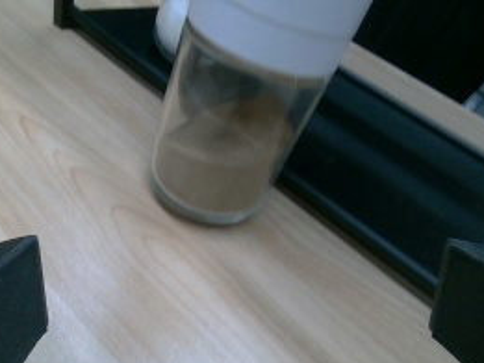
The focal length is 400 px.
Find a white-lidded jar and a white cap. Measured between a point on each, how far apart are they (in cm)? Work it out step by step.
White-lidded jar: at (264, 47), depth ≈ 12.7 cm
White cap: at (288, 34), depth ≈ 12.4 cm
Gap in the image plane ≈ 0.7 cm
Depth gap = 12.7 - 12.4 = 0.3 cm
Distance = √(gap in the image plane² + depth gap²) = √(0.7² + 0.3²) = 0.8 cm
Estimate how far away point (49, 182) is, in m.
0.182
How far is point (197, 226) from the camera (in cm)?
19.1
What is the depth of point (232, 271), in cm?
17.8
